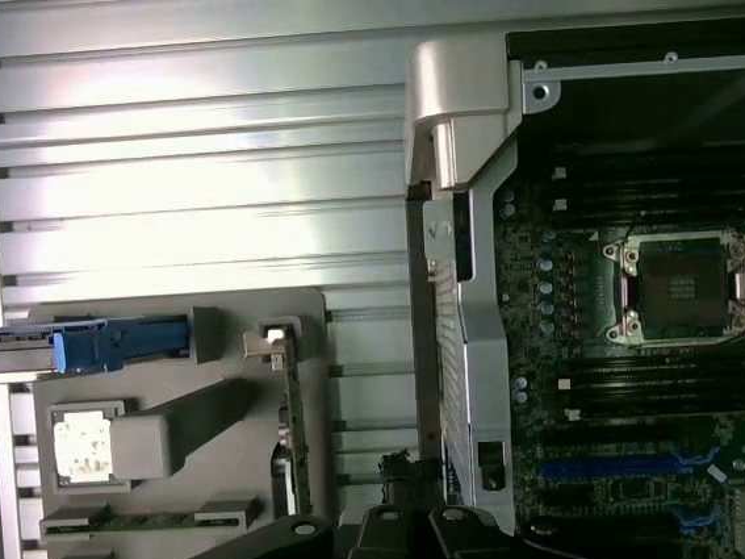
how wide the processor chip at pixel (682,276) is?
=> 5.8 cm
